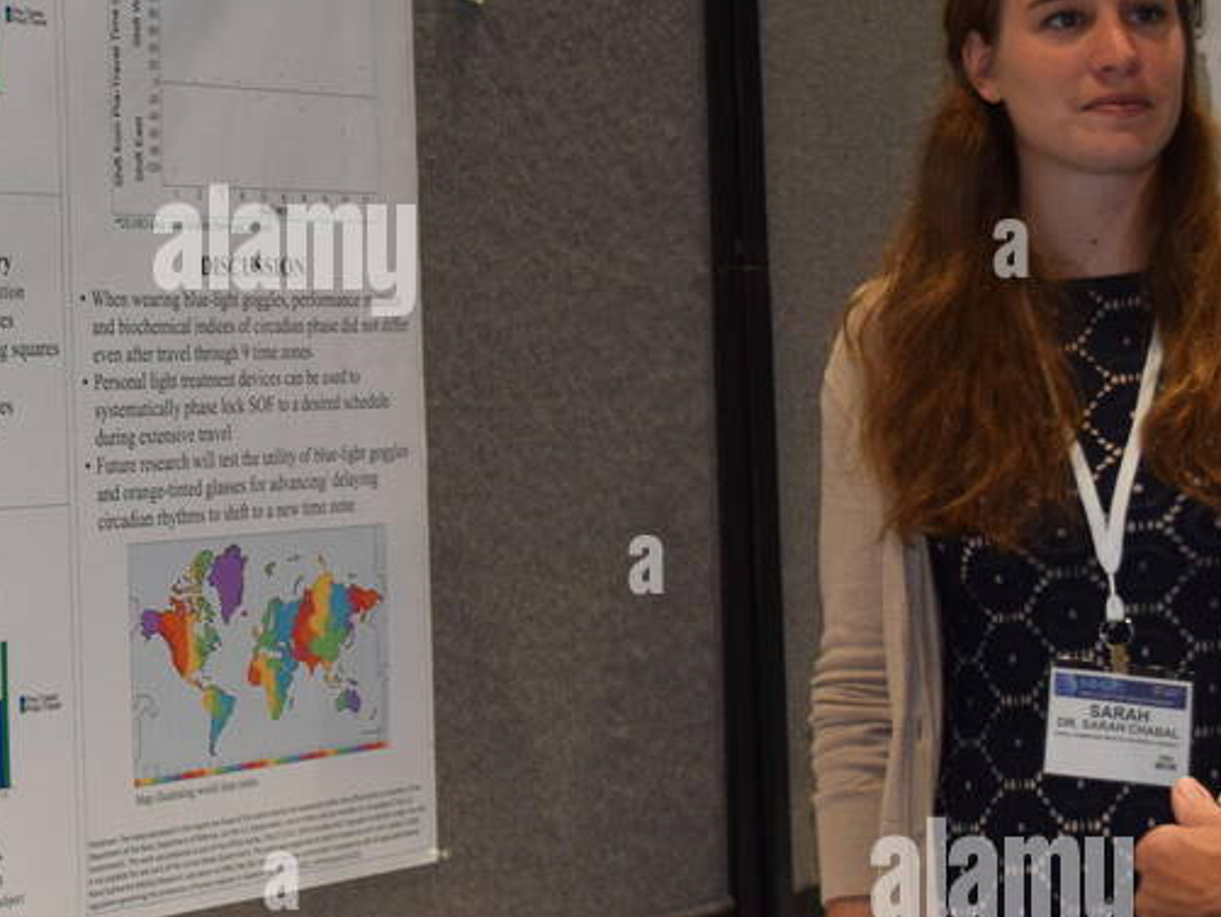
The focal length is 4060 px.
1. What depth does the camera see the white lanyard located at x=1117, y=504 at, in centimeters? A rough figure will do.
262
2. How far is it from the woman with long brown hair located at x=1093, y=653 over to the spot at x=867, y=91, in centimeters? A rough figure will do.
74
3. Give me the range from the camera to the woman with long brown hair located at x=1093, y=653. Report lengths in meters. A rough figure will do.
2.62
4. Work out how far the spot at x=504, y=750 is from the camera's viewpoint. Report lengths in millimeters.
2831
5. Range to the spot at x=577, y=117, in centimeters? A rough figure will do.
292
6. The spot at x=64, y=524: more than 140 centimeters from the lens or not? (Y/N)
Y
